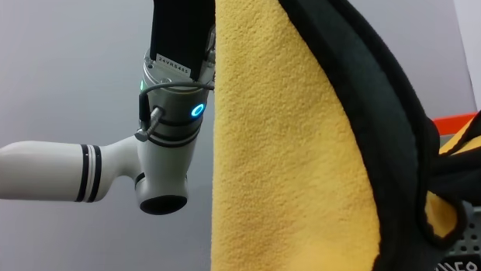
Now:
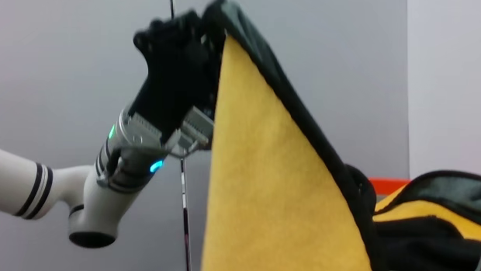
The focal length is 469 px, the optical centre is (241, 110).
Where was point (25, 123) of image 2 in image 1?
[70, 129]
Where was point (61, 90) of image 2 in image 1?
[97, 91]
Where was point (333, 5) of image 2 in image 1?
out of view
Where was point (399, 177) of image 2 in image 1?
[466, 111]
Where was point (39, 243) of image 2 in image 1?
[108, 243]
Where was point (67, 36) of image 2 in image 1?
[91, 36]
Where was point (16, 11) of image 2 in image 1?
[39, 22]
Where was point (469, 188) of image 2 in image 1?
out of view
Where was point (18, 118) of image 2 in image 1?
[63, 126]
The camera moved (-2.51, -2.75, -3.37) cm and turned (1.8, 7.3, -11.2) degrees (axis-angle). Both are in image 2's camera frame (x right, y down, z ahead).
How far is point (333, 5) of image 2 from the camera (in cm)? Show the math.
Match in image 1: out of view, so can't triangulate
Depth ~ 77.0 cm
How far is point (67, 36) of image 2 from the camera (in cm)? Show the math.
Match in image 1: (91, 36)
Lens distortion: small
With the camera's turn undone = (91, 36) rotated by (-1.8, -7.3, 11.2) degrees = (40, 13)
Shift in x = 40 - 67 = -27 px
Pixels from centre = 40 - 241 = -201 px
Depth = (focal length * move right - pixels from centre * move ahead) / shift = (469 * (-2.51) - (-201) * (-3.37)) / (-27) = (-1177.19 - 677.37) / (-27) = -1854.56 / (-27) = 68.7 cm
